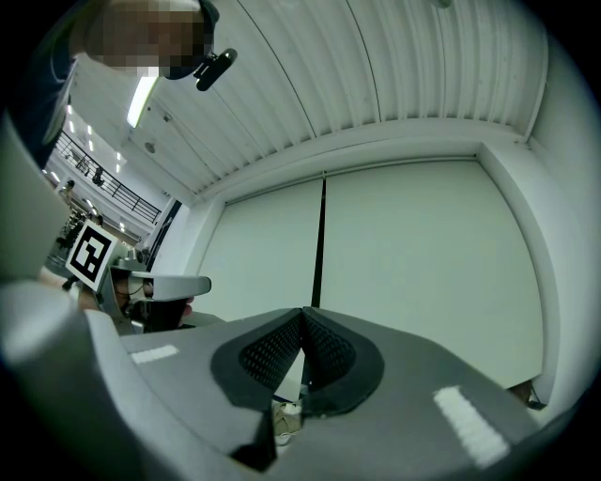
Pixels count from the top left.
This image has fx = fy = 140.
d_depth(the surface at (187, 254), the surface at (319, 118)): 0.61 meters
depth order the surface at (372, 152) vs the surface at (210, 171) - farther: the surface at (210, 171)
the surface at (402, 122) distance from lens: 1.00 meters
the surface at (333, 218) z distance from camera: 1.26 meters
